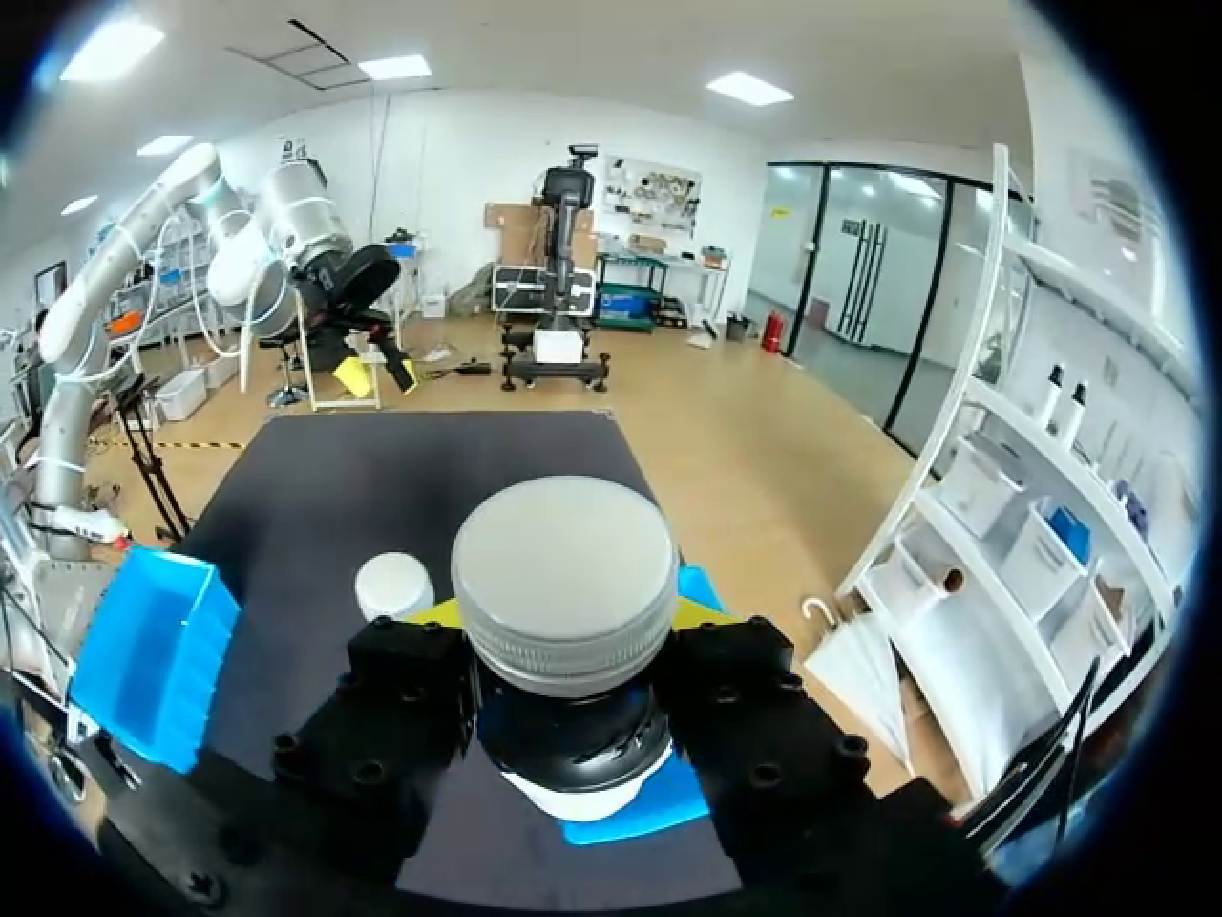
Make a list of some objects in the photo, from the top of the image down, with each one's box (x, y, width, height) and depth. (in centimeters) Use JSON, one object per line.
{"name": "cardboard box", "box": [485, 203, 109, 30], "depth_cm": 338.9}
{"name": "cardboard box", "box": [500, 224, 98, 45], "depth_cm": 352.1}
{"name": "cardboard box", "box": [628, 233, 38, 21], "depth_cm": 396.7}
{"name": "red fire extinguisher", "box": [762, 309, 23, 44], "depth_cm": 387.7}
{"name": "white bottle cap", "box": [451, 478, 227, 219], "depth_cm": 7.3}
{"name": "white plastic basket", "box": [867, 539, 80, 86], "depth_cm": 103.2}
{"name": "white bottle cap", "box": [355, 552, 80, 69], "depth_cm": 17.3}
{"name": "white umbrella", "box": [804, 613, 111, 161], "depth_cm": 99.3}

